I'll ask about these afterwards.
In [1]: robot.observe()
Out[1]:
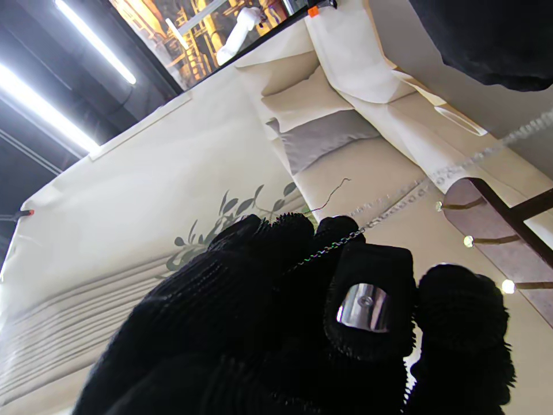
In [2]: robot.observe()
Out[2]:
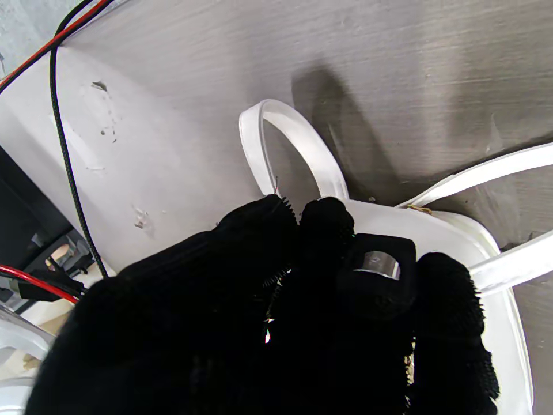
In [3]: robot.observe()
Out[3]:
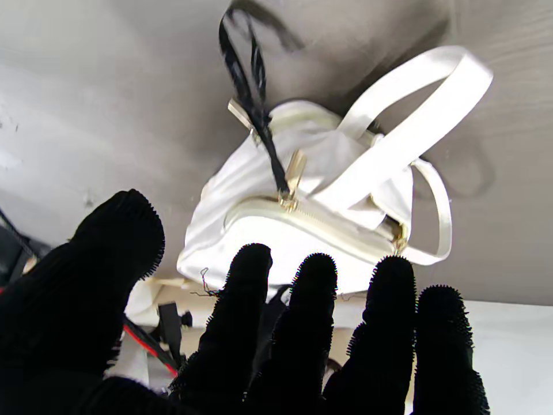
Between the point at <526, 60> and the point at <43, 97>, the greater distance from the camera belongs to the point at <43, 97>.
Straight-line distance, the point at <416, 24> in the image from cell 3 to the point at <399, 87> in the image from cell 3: 38mm.
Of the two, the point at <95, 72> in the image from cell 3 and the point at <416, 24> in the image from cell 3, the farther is the point at <95, 72> in the image from cell 3.
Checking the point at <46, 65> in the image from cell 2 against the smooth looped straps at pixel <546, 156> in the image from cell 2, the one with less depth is the smooth looped straps at pixel <546, 156> in the image from cell 2.
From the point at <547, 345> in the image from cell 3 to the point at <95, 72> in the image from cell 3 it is 685mm.
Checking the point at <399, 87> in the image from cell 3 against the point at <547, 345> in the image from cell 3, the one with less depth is the point at <399, 87> in the image from cell 3.
